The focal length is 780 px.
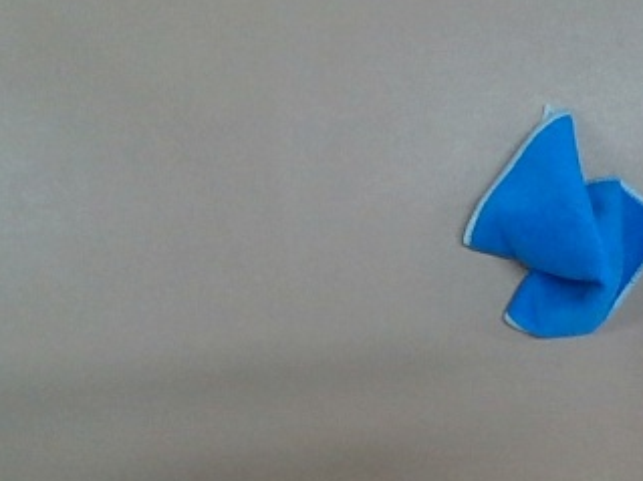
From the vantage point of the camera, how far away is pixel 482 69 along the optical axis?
2.055 feet

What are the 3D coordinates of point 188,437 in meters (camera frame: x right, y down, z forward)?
(-0.112, 0.169, 0.676)

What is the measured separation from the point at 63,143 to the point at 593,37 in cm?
43.6

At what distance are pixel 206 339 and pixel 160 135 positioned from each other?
6.67 inches

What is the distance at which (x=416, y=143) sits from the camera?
25.08 inches

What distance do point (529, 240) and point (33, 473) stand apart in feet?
1.539

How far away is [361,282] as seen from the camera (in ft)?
2.121

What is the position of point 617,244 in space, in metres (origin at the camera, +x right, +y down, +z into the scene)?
(0.229, 0.002, 0.583)

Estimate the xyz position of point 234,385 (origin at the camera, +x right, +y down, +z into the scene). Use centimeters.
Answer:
(-7.2, 12.3, 66.7)

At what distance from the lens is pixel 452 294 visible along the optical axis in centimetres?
63.3

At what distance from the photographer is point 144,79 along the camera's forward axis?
676 millimetres

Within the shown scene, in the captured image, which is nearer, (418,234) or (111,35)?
(418,234)

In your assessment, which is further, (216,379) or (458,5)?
(216,379)

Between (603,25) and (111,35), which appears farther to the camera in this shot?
(111,35)

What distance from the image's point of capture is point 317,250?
65.3 centimetres

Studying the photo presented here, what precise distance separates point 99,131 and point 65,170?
0.141 feet

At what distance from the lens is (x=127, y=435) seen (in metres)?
0.686

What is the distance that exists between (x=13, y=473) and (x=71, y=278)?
0.181 m

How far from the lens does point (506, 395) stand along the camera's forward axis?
626mm

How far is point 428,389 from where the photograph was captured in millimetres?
638

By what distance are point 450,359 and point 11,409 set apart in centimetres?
37.9
